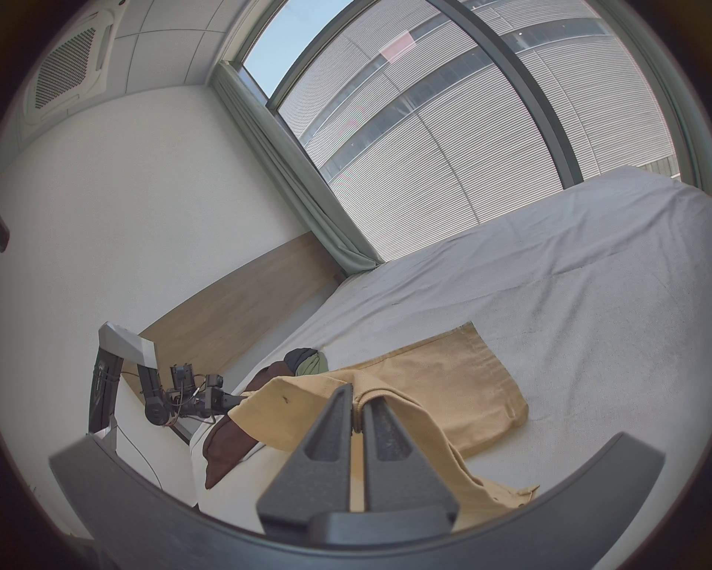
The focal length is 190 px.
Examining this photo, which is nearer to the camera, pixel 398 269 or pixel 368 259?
pixel 398 269

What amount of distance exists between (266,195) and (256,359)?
3.729 ft

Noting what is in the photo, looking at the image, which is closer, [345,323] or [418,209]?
[345,323]

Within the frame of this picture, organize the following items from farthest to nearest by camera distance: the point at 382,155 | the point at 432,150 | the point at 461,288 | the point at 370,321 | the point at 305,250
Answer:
the point at 305,250 > the point at 382,155 > the point at 432,150 > the point at 370,321 > the point at 461,288

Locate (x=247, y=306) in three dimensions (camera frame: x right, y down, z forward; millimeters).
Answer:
(-597, 114, 984)

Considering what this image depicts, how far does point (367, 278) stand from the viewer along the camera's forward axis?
47.10 inches

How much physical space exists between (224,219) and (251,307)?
594mm

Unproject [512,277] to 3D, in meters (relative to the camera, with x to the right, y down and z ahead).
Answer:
(0.392, -0.021, 0.392)

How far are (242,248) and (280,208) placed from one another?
1.516 feet

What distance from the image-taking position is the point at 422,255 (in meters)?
0.992

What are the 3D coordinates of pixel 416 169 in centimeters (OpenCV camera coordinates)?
(37.2, -70.0, 101.6)

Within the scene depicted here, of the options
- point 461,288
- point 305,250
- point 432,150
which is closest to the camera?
point 461,288

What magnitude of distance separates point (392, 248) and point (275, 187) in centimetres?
104.0

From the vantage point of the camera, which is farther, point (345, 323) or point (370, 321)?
point (345, 323)

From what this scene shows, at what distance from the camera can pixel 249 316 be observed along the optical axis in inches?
38.28

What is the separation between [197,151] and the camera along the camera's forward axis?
944mm

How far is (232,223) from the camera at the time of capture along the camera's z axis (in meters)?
1.068

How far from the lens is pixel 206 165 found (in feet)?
3.238

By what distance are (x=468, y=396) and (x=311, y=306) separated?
1.136m

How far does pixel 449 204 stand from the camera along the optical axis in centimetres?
101.8

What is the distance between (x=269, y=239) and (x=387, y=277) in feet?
2.737

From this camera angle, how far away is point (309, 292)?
128.9 centimetres

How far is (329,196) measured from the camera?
1.229 m
